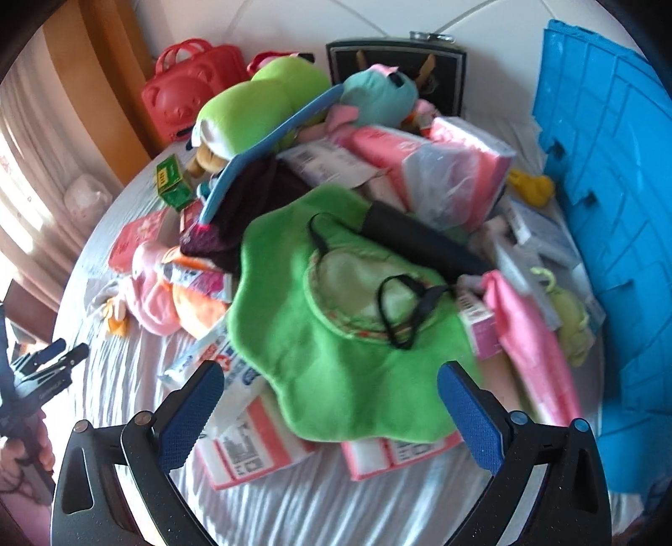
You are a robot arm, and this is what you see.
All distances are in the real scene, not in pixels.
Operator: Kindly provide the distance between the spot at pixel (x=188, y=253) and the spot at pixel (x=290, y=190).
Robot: A straight line from the spot at pixel (x=188, y=253) to the spot at pixel (x=290, y=190) would be 114 millimetres long.
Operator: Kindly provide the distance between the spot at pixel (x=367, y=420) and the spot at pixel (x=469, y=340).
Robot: A straight line from the spot at pixel (x=367, y=420) to the spot at pixel (x=469, y=340) would be 82 millimetres long.
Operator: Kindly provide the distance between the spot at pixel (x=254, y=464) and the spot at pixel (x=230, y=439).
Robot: A straight line from the spot at pixel (x=254, y=464) to the spot at pixel (x=230, y=439) would be 27 millimetres long.
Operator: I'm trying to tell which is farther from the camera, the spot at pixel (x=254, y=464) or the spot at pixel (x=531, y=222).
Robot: For the spot at pixel (x=254, y=464) versus the spot at pixel (x=531, y=222), the deeper object is the spot at pixel (x=531, y=222).
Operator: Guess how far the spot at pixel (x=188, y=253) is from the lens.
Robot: The spot at pixel (x=188, y=253) sits 182 millimetres from the camera.
